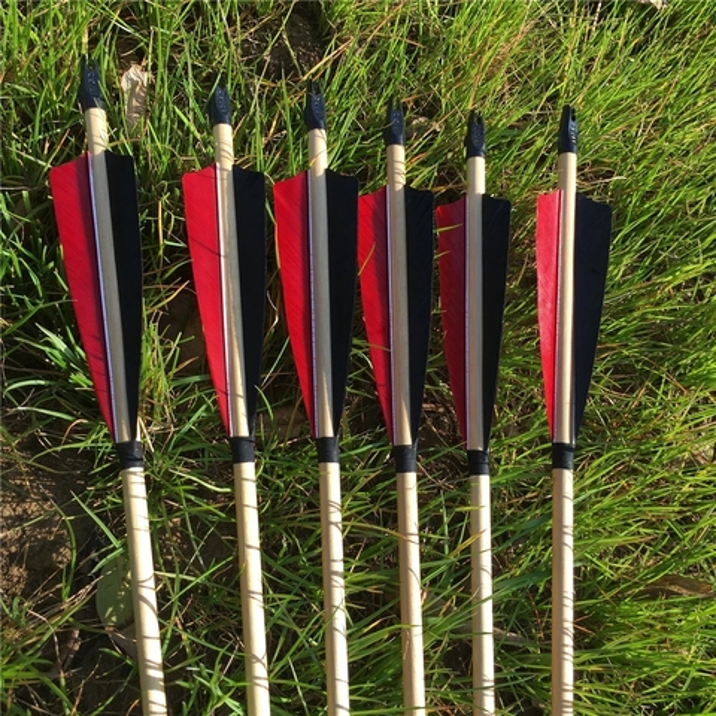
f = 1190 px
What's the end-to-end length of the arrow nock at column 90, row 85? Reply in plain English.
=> Best guess, 2.3 centimeters.
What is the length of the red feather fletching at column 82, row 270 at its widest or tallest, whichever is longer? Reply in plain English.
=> Probably 12.5 centimeters.
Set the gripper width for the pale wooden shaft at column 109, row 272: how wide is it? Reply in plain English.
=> About 0.7 centimeters across.
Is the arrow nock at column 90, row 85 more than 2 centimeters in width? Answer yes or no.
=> no
